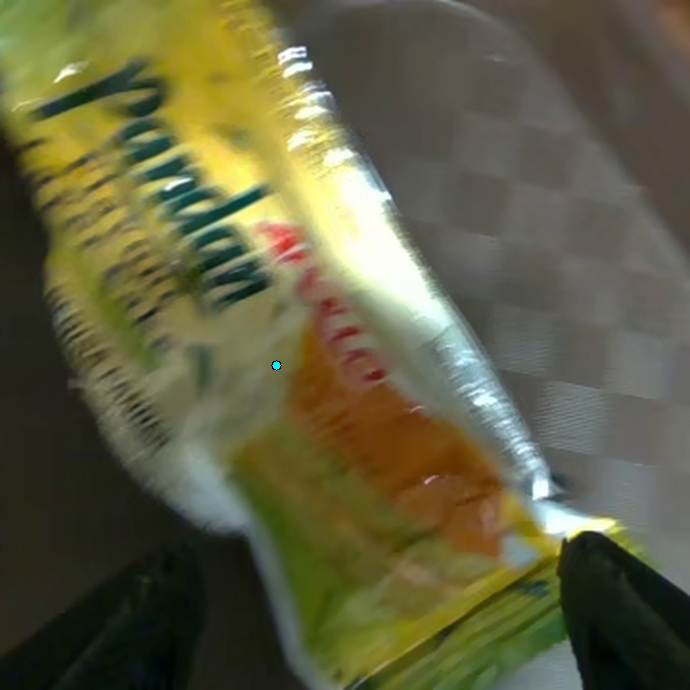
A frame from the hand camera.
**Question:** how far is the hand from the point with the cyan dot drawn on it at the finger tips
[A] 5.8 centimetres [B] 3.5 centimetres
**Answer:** B

